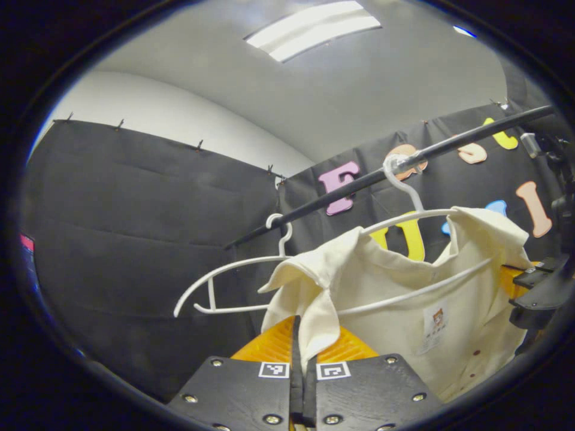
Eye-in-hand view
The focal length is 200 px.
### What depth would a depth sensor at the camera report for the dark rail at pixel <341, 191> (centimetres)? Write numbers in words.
twenty-nine centimetres

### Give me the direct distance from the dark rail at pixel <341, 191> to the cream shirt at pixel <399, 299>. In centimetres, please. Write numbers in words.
twenty centimetres

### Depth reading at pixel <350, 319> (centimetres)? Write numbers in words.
fifteen centimetres

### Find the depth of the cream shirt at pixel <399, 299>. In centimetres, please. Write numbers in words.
fifteen centimetres

